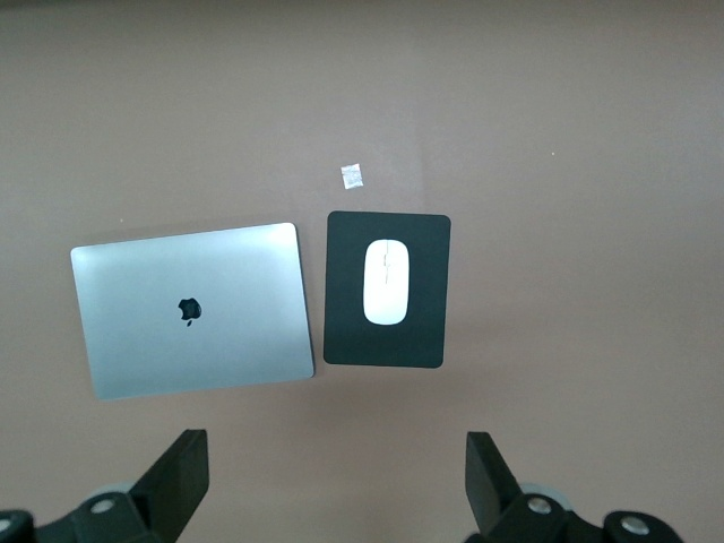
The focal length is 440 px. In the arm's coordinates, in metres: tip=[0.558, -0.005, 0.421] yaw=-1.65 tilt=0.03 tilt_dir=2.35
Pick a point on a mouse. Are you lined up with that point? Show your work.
Mouse: pixel (386, 282)
Spot straight below the gripper: (365, 286)
Gap right in the image: about 0.028 m
Gap up in the image: about 0.005 m
Image right, in the arm's axes = (cos(yaw), sin(yaw)) = (cos(-1.65), sin(-1.65)) = (-0.079, -0.997)
Image up, in the arm's axes = (-sin(yaw), cos(yaw)) = (0.997, -0.079)
Move = gap right * image right + gap up * image up = 0.028 * (-0.079, -0.997) + 0.005 * (0.997, -0.079) = (0.003, -0.028) m
Goal = tip + move = (0.558, -0.005) + (0.003, -0.028) = (0.561, -0.033) m
Distance to move = sqrt(0.003^2 + (-0.028)^2) = 0.028 m
Lined up (within 0.02 m)? 0.028 >= 0.02, so no
